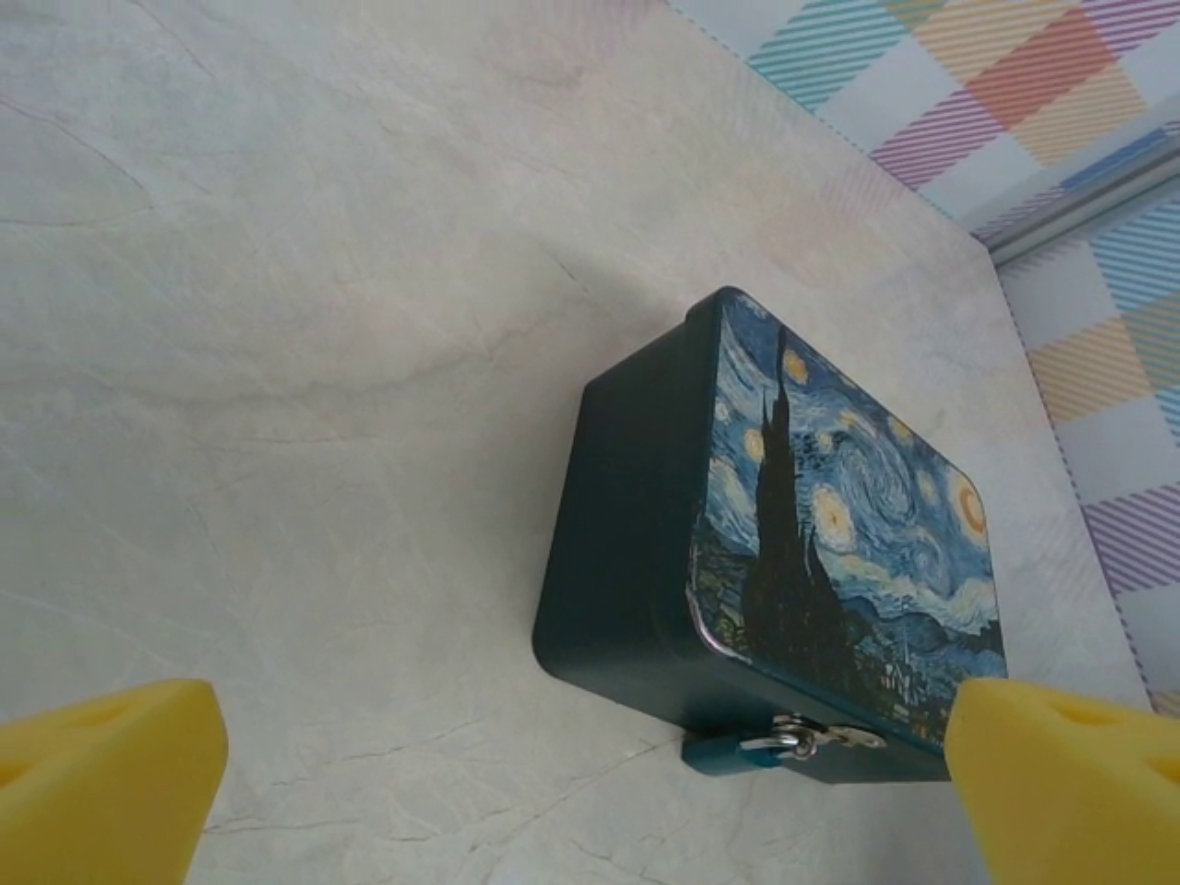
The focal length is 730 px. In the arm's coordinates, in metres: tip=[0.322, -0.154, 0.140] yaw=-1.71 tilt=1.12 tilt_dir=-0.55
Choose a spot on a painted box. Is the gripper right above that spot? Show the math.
Painted box: at (644, 535)
Where the gripper would land: (263, 782)
Gap right in the picture ≈ 0.079 m
Gap up in the picture ≈ 0.067 m
Picture right, in the arm's axes = (cos(yaw), sin(yaw)) = (cos(-1.71), sin(-1.71)) = (-0.139, -0.990)
Picture up, in the arm's axes = (-sin(yaw), cos(yaw)) = (0.990, -0.139)
Move = gap right * picture right + gap up * picture up = 0.079 * (-0.139, -0.990) + 0.067 * (0.990, -0.139) = (0.055, -0.088) m
New position = tip + move = (0.322, -0.154) + (0.055, -0.088) = (0.377, -0.242) m
Length of the move = sqrt(0.055^2 + (-0.088)^2) = 0.104 m
Lined up (within 0.02 m)? 0.104 >= 0.02, so no
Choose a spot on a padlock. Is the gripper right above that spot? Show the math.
Padlock: at (797, 742)
Where the gripper would land: (263, 782)
Gap right in the picture ≈ 0.154 m
Gap up in the picture ≈ 0.017 m
Picture right, in the arm's axes = (cos(yaw), sin(yaw)) = (cos(-1.71), sin(-1.71)) = (-0.139, -0.990)
Picture up, in the arm's axes = (-sin(yaw), cos(yaw)) = (0.990, -0.139)
Move = gap right * picture right + gap up * picture up = 0.154 * (-0.139, -0.990) + 0.017 * (0.990, -0.139) = (-0.005, -0.155) m
New position = tip + move = (0.322, -0.154) + (-0.005, -0.155) = (0.317, -0.309) m
Length of the move = sqrt((-0.005)^2 + (-0.155)^2) = 0.155 m
Lined up (within 0.02 m)? 0.155 >= 0.02, so no
